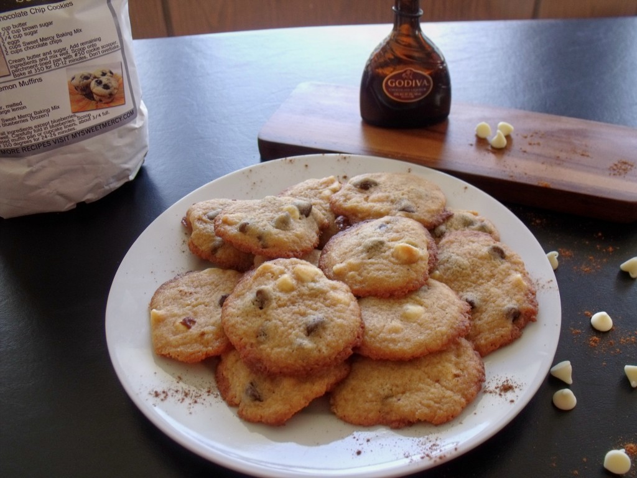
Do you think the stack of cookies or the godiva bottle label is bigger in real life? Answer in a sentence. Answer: That's the stack of cookies.
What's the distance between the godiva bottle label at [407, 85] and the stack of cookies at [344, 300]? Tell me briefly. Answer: Best guess: 213 mm.
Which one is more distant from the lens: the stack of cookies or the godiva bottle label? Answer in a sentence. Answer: The godiva bottle label is more distant.
